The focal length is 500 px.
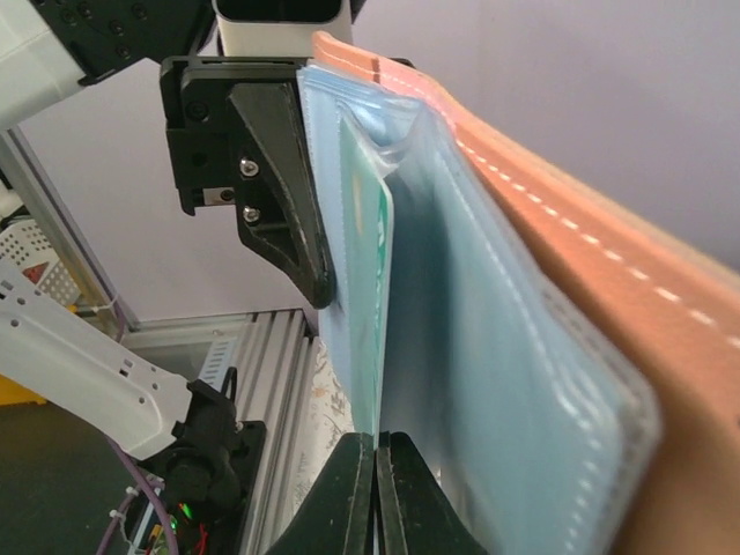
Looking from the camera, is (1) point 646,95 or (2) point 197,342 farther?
(2) point 197,342

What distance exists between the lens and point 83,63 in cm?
24.1

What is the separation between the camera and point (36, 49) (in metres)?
0.237

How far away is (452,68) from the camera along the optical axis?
1.789 feet

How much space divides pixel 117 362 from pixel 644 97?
0.600m

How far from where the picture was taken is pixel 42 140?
2.038 feet

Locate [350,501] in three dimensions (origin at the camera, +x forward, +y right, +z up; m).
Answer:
(0.065, -0.003, -0.030)

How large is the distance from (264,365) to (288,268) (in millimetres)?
542

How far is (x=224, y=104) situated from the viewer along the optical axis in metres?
0.176

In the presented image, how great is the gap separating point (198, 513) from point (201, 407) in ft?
0.400

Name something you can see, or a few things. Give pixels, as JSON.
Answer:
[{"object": "blue pockets", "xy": [493, 359]}]

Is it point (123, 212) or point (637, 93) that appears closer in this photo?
point (637, 93)

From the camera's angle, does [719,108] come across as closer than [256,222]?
No

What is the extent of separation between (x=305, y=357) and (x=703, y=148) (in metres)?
0.568

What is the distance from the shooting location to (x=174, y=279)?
0.746 meters

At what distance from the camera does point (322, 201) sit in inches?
5.80

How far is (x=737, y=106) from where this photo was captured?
553 millimetres

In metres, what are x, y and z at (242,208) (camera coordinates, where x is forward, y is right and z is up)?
(0.195, -0.050, 0.027)
